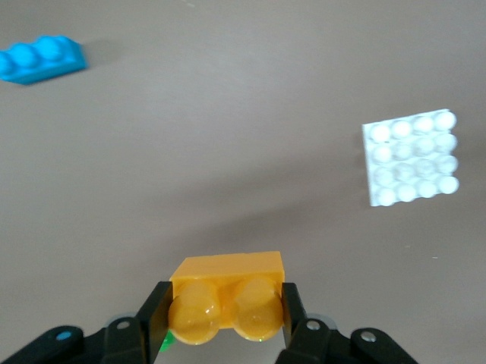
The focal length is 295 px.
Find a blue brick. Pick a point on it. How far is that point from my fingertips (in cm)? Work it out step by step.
Where the fingertips would meet: at (226, 296), depth ≈ 16.4 cm
Blue brick: at (40, 61), depth ≈ 35.4 cm
Ahead = object depth − fingertip depth = 35.4 − 16.4 = 19.0 cm
Right of the fingertips ≈ -23.8 cm
Down from the fingertips ≈ -21.2 cm
Total distance = √(ahead² + right² + down²) = √(19.0² + (-23.8)² + (-21.2)²) = 37.1 cm
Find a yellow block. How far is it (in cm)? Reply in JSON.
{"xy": [226, 298], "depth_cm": 15.6}
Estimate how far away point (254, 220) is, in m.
0.454
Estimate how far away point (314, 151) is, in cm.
43.7
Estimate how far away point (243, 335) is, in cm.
14.7
